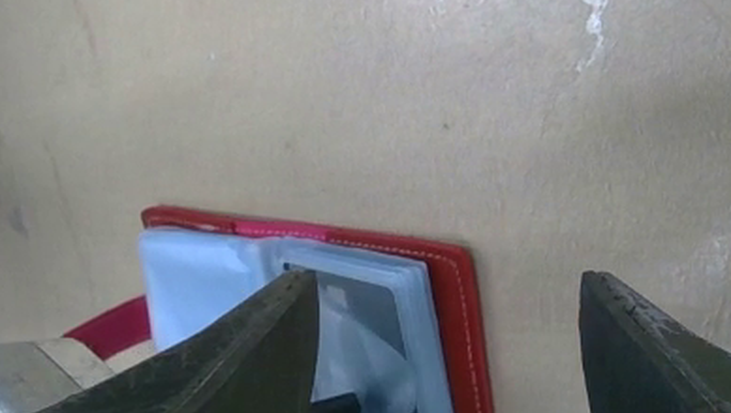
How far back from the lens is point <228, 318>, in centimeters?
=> Somewhere near 12cm.
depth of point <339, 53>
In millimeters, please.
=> About 259mm from the camera.
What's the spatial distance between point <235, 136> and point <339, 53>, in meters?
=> 0.06m
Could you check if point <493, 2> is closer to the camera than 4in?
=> no
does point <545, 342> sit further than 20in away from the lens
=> no
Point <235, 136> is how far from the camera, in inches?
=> Its depth is about 12in.
